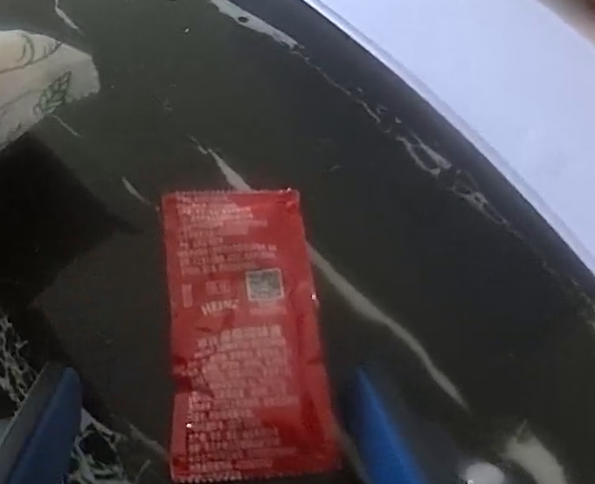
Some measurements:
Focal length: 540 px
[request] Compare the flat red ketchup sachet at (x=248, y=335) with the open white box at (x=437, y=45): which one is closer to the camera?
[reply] the flat red ketchup sachet
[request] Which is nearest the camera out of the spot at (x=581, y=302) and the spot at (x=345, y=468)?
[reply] the spot at (x=345, y=468)
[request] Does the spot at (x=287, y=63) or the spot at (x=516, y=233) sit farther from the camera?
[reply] the spot at (x=287, y=63)
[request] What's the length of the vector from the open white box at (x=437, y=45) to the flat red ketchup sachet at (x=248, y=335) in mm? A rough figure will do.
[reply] 110 millimetres
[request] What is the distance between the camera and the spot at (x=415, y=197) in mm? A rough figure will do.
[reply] 162 millimetres
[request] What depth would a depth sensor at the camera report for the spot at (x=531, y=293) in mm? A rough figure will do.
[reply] 148 millimetres
